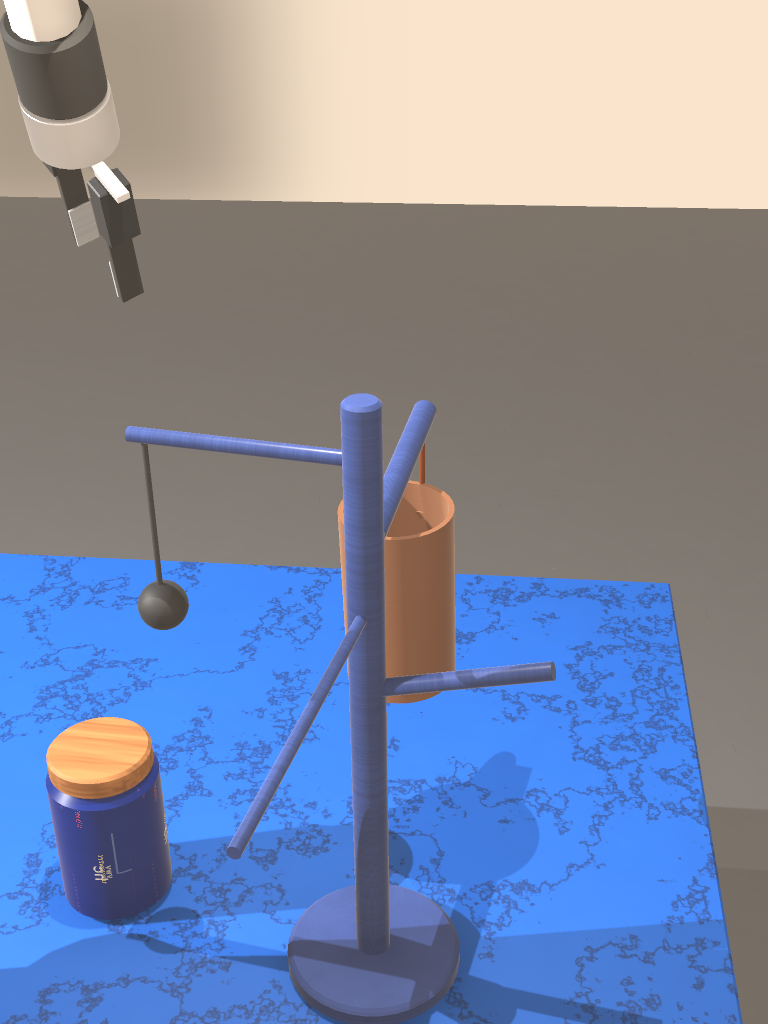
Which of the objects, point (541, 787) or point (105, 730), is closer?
point (105, 730)

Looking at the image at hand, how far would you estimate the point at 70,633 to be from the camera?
3.557 ft

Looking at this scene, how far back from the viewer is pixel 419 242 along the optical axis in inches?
169.54

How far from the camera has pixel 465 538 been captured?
2.557 m

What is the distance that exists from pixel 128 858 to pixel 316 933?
0.399 ft

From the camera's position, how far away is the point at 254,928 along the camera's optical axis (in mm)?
795

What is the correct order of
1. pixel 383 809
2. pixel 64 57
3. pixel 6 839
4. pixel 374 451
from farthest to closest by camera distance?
pixel 6 839 → pixel 64 57 → pixel 383 809 → pixel 374 451

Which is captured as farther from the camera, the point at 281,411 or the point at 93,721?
the point at 281,411

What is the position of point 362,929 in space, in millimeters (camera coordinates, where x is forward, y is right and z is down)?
(751, -12, 243)

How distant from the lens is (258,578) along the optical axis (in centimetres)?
115.8

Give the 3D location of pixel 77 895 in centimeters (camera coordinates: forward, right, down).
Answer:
(79.3, -18.8, 23.5)

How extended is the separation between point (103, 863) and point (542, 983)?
10.60 inches

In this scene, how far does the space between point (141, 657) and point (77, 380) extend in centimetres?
236.1

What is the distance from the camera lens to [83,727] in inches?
31.11

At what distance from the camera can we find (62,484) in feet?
9.136

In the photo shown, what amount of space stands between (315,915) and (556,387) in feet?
8.327

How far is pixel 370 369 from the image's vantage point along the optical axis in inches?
131.30

